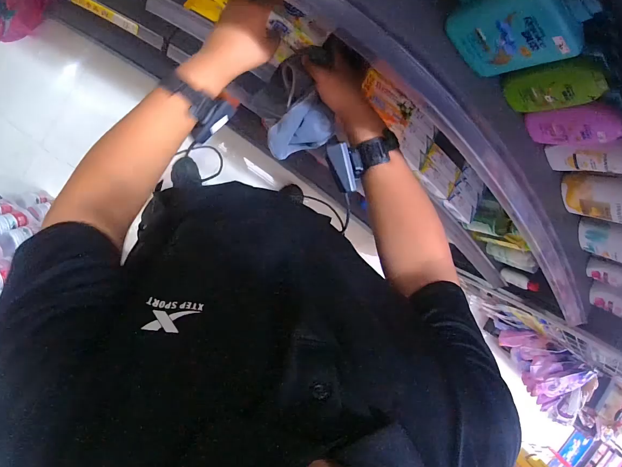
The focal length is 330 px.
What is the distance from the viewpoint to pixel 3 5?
2.338 feet

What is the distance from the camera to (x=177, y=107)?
319 millimetres

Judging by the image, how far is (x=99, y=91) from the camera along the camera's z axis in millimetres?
1164

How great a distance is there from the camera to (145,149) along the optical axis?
307 mm

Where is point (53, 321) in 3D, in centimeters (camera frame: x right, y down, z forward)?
(-18.2, 7.2, 18.5)

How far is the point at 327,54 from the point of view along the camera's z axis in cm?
44.7

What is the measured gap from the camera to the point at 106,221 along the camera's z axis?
0.932 feet

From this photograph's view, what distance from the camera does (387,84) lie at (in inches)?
20.37

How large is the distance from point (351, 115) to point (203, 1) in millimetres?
355

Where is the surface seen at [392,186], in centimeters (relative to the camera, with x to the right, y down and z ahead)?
(10.7, -5.7, 41.7)

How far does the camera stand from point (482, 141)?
1.199 feet

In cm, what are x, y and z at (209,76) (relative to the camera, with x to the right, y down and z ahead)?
(-10.8, -17.8, 33.3)

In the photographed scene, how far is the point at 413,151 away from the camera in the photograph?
2.035 ft

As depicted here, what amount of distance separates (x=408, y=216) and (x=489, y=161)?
0.444 feet
